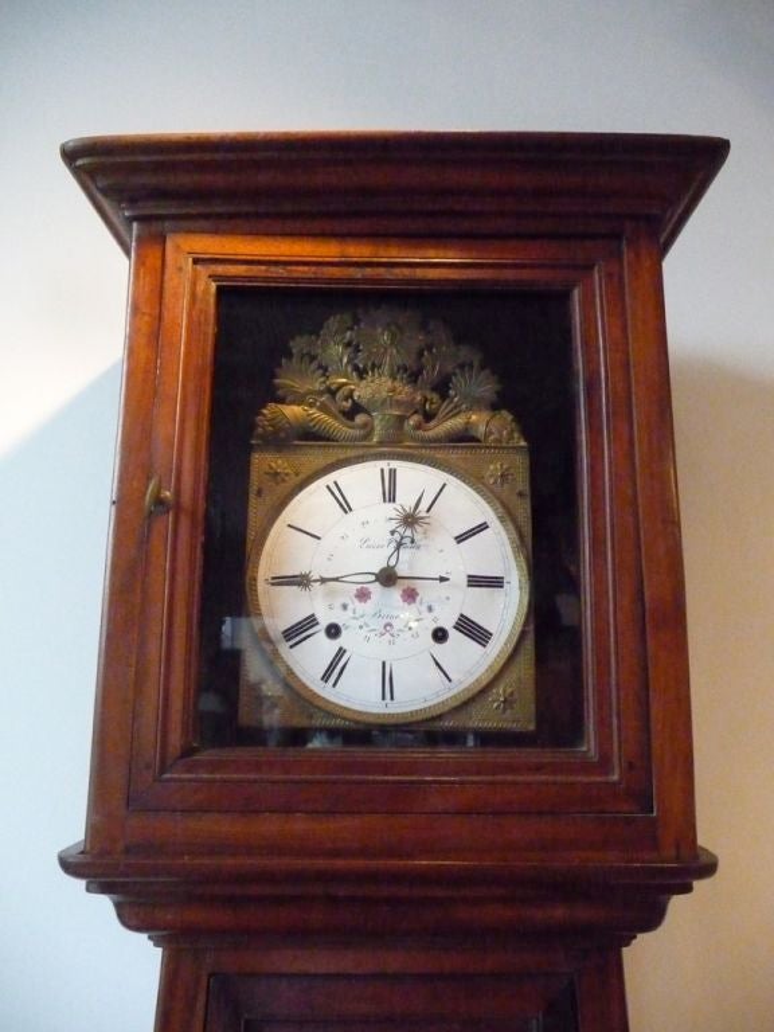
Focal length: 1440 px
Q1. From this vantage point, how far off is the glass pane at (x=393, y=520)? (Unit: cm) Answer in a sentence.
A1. In this image, the depth of the glass pane at (x=393, y=520) is roughly 127.0 centimeters.

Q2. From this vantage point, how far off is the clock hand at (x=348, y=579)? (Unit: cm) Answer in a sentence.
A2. In this image, the depth of the clock hand at (x=348, y=579) is roughly 125.5 centimeters.

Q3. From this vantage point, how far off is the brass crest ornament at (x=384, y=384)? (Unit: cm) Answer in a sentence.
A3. In this image, the depth of the brass crest ornament at (x=384, y=384) is roughly 130.6 centimeters.

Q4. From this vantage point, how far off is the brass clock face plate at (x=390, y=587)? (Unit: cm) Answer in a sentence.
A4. In this image, the depth of the brass clock face plate at (x=390, y=587) is roughly 125.3 centimeters.

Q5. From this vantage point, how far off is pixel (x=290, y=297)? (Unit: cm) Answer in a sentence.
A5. In this image, the depth of pixel (x=290, y=297) is roughly 128.9 centimeters.

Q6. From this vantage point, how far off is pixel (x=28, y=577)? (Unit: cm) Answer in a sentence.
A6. In this image, the depth of pixel (x=28, y=577) is roughly 152.5 centimeters.

